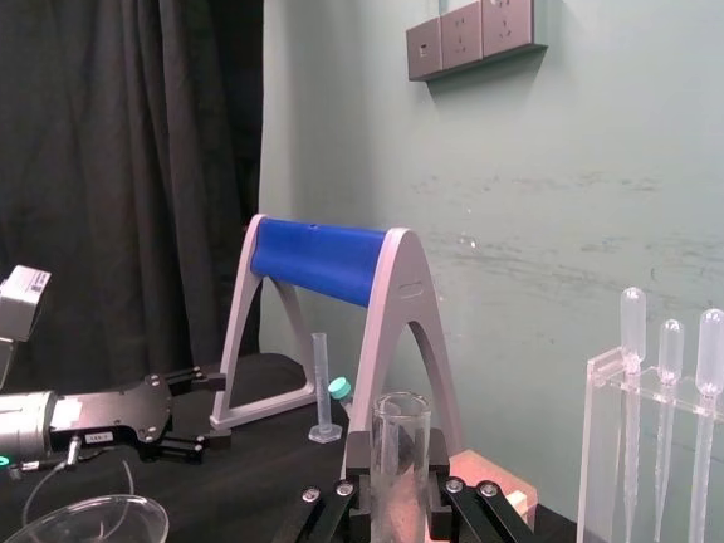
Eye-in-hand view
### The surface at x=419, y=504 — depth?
14.9cm

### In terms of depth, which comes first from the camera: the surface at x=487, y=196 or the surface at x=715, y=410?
the surface at x=715, y=410

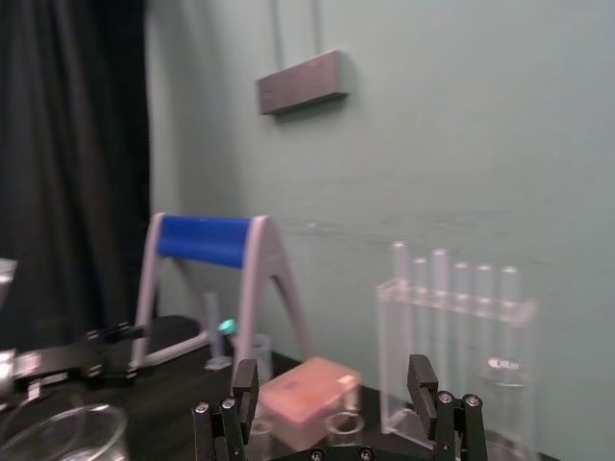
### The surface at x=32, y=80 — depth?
102.2cm

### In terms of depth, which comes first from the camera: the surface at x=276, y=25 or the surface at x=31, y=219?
the surface at x=276, y=25

